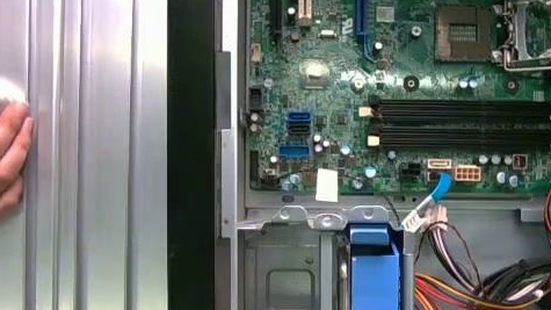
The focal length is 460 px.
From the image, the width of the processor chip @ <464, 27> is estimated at 41 mm.
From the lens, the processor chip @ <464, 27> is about 334 mm away.
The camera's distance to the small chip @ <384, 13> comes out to 333 mm.
